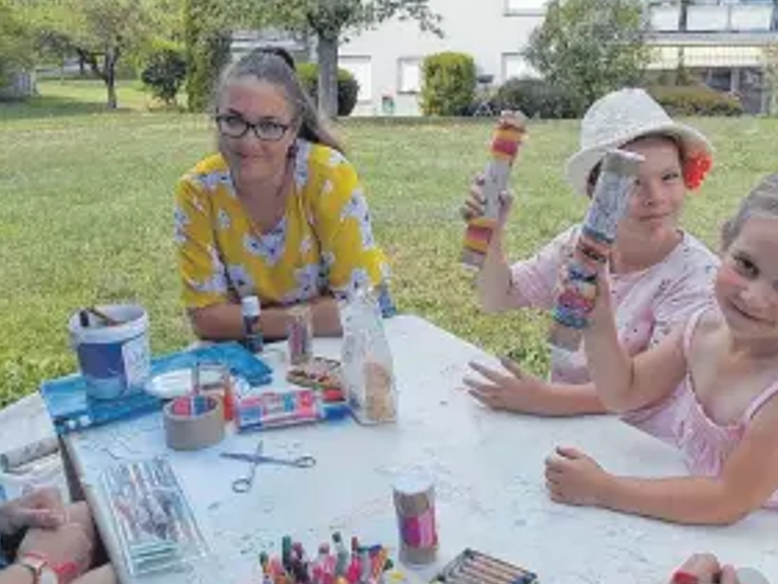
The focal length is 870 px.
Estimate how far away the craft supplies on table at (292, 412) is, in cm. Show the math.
Edge pixels: (234, 420), (345, 404)
Actual size across the line of sight: about 24.4 cm
Apparent size = sqrt((345 - 234)^2 + (420 - 404)^2) = 112 px
Depth = focal length * actual size / apparent size = 870 * 24.4 / 112 = 189.5 cm
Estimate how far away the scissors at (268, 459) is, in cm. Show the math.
Edge pixels: (230, 487), (316, 460)
Actual size across the line of sight: about 17.8 cm
Apparent size = sqrt((316 - 230)^2 + (487 - 460)^2) = 90 px
Depth = focal length * actual size / apparent size = 870 * 17.8 / 90 = 172.1 cm
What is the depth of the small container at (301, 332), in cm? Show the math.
Edge pixels: (300, 305), (300, 365)
Actual size across the line of sight: about 15.7 cm
Apparent size = 365 - 305 = 60 px
Depth = focal length * actual size / apparent size = 870 * 15.7 / 60 = 227.7 cm
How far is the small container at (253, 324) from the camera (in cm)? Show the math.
Edge pixels: (250, 295), (254, 353)
Actual size across the line of sight: about 16.1 cm
Apparent size = sqrt((254 - 250)^2 + (353 - 295)^2) = 58 px
Depth = focal length * actual size / apparent size = 870 * 16.1 / 58 = 241.5 cm
